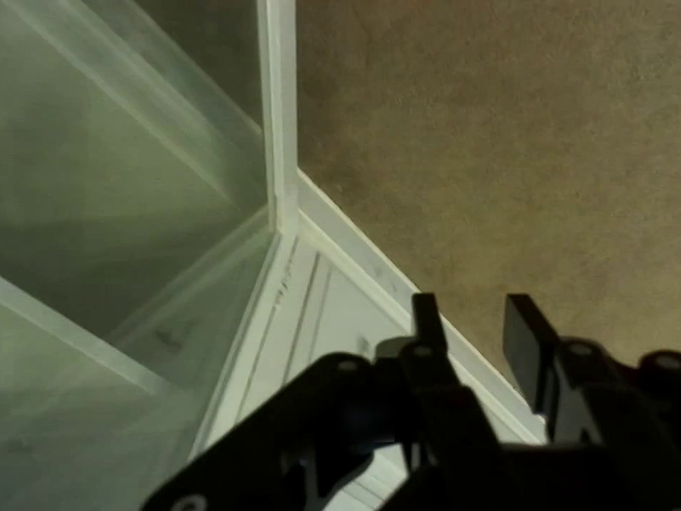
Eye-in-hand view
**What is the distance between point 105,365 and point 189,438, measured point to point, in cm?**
9.5

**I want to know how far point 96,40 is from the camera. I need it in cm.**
59.6

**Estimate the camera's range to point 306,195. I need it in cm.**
76.7

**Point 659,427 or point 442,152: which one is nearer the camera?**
point 659,427

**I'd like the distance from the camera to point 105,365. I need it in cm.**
46.1

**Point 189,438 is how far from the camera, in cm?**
45.4

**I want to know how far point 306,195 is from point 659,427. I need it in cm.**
69.7

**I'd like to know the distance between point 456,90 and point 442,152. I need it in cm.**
9.0

